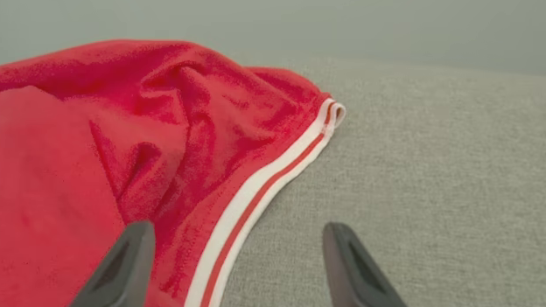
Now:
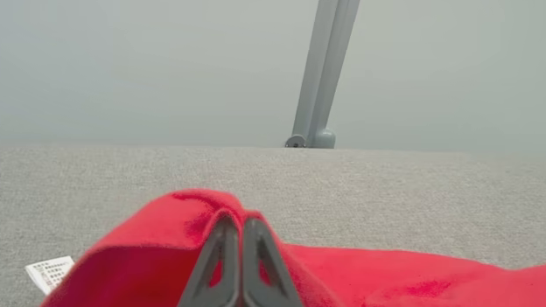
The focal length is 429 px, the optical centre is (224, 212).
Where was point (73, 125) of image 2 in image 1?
[305, 44]
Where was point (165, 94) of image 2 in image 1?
[420, 11]
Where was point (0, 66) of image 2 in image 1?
out of view
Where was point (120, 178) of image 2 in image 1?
[437, 100]
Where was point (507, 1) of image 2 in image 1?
out of view
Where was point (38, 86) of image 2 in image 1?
out of view
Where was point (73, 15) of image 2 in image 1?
out of view
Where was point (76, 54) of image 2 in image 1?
out of view
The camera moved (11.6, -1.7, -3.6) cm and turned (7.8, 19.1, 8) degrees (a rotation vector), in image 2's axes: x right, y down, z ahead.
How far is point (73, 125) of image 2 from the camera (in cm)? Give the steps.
Same point in image 1: (305, 44)
Lens distortion: small
Without the rotation = (305, 44) rotated by (-7.8, -19.1, -8) degrees = (141, 109)
Disparity in x = 141 - 73 = 68 px
Pixels from centre = 141 - 224 = -83 px
Depth = (focal length * move right - pixels from centre * move ahead) / disparity = (429 * 11.6 - (-83) * (-3.6)) / 68 = (4976.4 - 298.8) / 68 = 4677.6 / 68 = 68.8 cm
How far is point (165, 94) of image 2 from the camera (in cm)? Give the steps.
Same point in image 1: (420, 11)
Lens distortion: small
Without the rotation = (420, 11) rotated by (-7.8, -19.1, -8) degrees = (238, 78)
Disparity in x = 238 - 165 = 73 px
Pixels from centre = 238 - 224 = 14 px
Depth = (focal length * move right - pixels from centre * move ahead) / disparity = (429 * 11.6 - 14 * (-3.6)) / 73 = (4976.4 - (-50.4)) / 73 = 5026.8 / 73 = 68.9 cm
